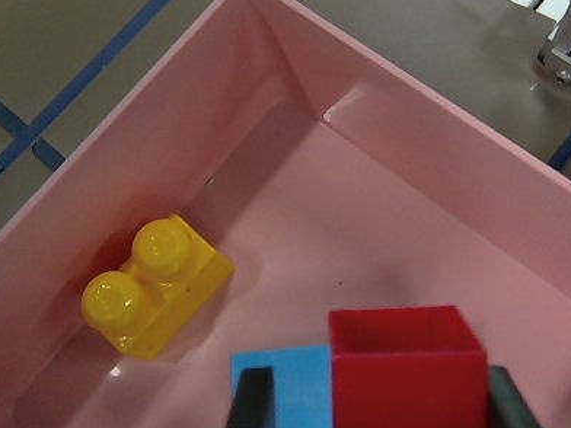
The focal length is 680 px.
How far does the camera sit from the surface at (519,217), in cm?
29.5 cm, roughly.
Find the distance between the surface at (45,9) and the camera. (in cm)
Roughly 42.6 cm from the viewpoint.
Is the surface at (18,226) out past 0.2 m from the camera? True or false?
true
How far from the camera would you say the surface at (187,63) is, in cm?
It's 29.5 cm away.
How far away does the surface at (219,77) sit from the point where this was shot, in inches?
Around 12.7 in.
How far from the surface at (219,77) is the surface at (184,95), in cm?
The distance is about 2.3 cm.
